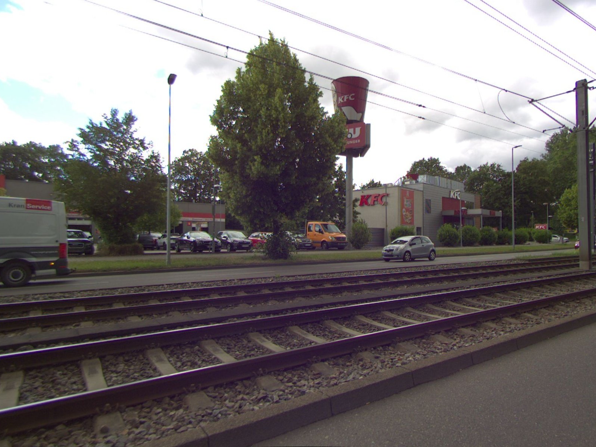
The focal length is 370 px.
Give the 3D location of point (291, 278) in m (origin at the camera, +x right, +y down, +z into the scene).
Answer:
(-0.16, 1.41, 9.83)

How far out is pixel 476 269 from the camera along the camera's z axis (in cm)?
1207

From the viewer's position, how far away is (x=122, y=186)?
2094 centimetres

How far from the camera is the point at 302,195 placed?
20.9 m

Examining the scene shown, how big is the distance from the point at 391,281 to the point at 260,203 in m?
10.4

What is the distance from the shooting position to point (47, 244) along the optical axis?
36.3 feet

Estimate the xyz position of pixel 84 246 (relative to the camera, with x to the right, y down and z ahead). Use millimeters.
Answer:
(-6666, 685, 11636)

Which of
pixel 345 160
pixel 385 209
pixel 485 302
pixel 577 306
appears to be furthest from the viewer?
pixel 385 209

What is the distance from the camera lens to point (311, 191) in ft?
68.4

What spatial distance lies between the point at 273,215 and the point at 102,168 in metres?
9.74

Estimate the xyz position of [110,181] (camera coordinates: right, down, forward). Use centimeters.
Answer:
(-1002, -216, 1997)

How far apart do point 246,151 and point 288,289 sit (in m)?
11.5

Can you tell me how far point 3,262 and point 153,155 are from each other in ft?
44.8

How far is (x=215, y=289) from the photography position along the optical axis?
8.56m

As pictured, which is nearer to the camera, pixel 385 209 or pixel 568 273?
pixel 568 273

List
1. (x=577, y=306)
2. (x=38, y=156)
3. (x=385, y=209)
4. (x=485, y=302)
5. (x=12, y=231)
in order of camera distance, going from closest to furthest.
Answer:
1. (x=577, y=306)
2. (x=485, y=302)
3. (x=12, y=231)
4. (x=385, y=209)
5. (x=38, y=156)

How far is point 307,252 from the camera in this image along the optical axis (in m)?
22.3

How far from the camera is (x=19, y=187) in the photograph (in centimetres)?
4933

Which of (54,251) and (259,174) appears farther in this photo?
(259,174)

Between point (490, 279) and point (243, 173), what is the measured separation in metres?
12.4

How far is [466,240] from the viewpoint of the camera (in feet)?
136

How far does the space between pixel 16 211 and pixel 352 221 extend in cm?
2449

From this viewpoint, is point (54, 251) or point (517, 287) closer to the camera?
point (517, 287)
